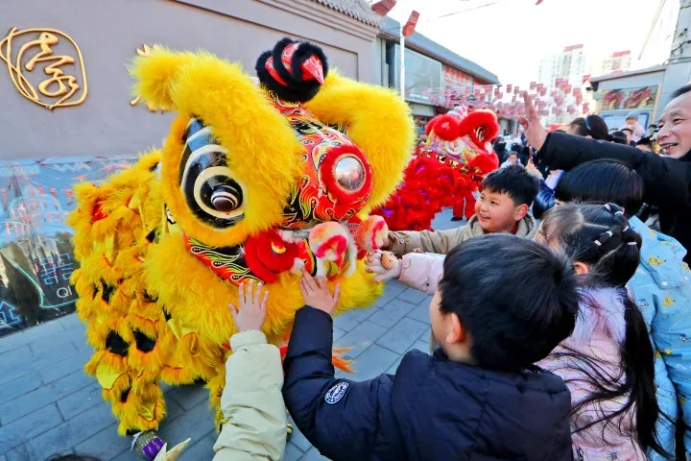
Input: What is the real-world size of the lion dance eye at (209, 179) at its longest? Give it in inches. A rough figure will do.
Output: It measures roughly 10 inches.
Input: depth from camera for the lion dance eye at (209, 179)
Give it in inches. A rough figure will do.
Output: 38 inches.
